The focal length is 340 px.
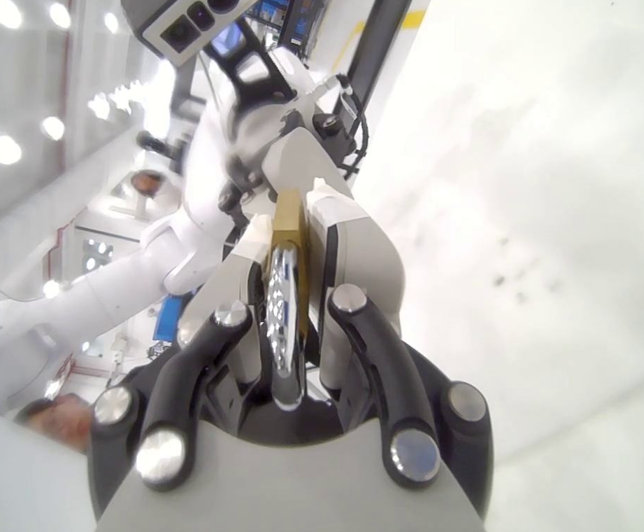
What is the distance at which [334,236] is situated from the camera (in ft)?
0.320

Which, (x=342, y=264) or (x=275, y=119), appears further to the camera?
(x=275, y=119)

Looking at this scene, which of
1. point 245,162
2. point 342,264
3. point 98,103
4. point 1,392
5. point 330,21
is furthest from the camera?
point 98,103

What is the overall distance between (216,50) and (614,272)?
296 millimetres

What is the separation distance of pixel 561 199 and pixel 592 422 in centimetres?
14.7

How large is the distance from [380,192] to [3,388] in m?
0.557

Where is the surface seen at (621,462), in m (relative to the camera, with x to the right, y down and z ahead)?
(0.163, 0.107, 0.192)

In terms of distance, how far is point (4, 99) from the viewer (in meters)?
3.245

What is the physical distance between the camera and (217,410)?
7.9 cm

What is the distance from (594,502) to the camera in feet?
0.660

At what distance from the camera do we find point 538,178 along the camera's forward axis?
26.9 cm

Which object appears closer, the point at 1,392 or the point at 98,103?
the point at 1,392

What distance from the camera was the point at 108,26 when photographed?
4.157 meters

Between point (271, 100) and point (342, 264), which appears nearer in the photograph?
point (342, 264)

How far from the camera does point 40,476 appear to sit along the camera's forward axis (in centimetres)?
29.3

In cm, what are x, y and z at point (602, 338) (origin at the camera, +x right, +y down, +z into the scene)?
(16.9, 4.3, 21.2)

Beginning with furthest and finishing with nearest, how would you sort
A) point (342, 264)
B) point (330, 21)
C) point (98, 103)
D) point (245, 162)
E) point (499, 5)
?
1. point (98, 103)
2. point (330, 21)
3. point (499, 5)
4. point (245, 162)
5. point (342, 264)

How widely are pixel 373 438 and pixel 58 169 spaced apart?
6031 millimetres

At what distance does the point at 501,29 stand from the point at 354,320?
40.0cm

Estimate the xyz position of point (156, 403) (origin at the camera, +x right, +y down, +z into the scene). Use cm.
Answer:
(-3.3, 2.8, 6.8)

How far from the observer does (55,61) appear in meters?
3.701

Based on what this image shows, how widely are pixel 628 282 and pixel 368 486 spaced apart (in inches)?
8.85

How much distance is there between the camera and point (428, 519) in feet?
0.188
